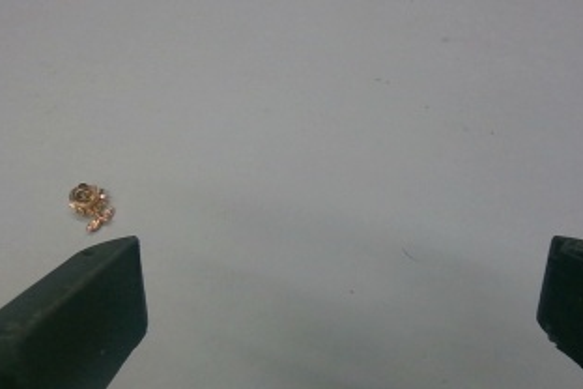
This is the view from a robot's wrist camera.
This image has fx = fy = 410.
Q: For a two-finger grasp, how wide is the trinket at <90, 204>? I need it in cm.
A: ~1.5 cm.
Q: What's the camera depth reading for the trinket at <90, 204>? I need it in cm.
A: ~17.3 cm.
